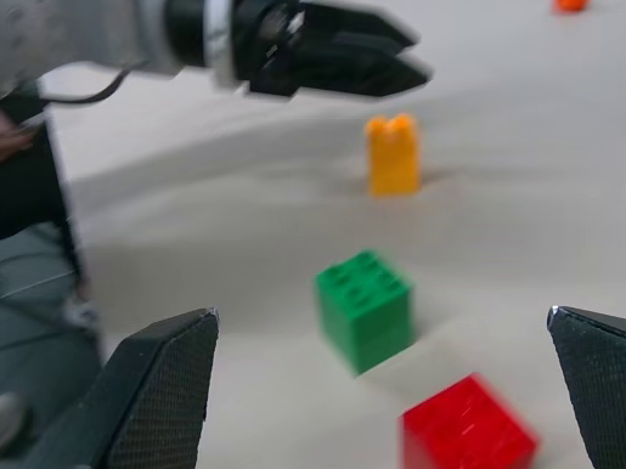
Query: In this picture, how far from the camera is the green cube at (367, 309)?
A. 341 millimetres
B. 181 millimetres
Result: B.
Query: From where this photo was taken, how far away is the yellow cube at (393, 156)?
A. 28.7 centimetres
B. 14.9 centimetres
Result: A.
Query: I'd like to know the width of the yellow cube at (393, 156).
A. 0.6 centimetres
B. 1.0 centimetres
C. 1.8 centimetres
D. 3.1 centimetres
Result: D.
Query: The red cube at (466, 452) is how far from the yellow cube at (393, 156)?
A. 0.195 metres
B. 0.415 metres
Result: A.
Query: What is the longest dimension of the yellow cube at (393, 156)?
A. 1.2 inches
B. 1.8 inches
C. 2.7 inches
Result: B.
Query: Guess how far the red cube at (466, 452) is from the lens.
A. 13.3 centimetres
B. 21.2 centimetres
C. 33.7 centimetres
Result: A.
